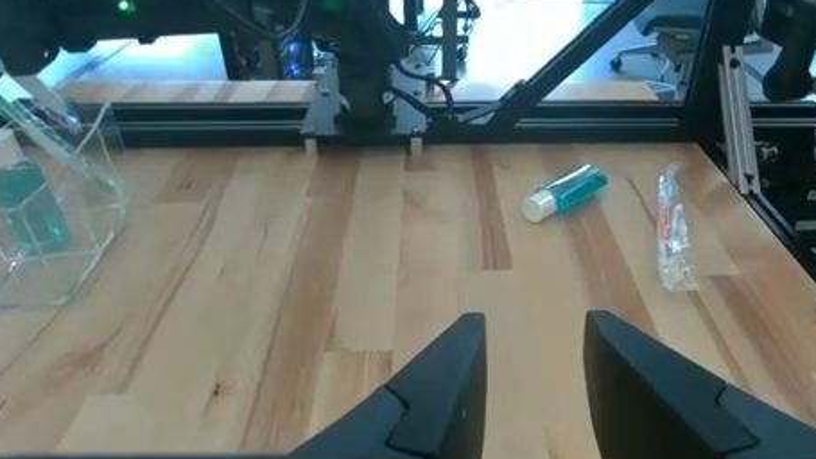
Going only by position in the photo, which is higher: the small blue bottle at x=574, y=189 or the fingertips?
the small blue bottle at x=574, y=189
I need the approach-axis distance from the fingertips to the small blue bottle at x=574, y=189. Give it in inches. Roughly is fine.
16
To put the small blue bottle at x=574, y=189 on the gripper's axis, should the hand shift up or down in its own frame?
down
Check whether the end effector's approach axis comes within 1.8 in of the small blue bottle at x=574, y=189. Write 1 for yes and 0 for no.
0
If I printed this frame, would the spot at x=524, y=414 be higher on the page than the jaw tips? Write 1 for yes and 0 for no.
0
